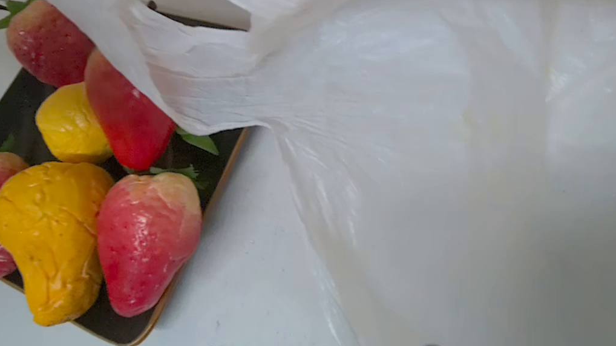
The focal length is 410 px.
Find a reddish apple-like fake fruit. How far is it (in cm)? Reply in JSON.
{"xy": [149, 212], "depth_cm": 21.1}
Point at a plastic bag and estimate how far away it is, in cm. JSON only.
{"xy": [516, 197], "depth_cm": 23.6}
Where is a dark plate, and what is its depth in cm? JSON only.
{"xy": [12, 119], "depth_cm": 31.1}
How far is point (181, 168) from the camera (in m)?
0.26
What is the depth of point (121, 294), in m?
0.21
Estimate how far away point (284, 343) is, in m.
0.23
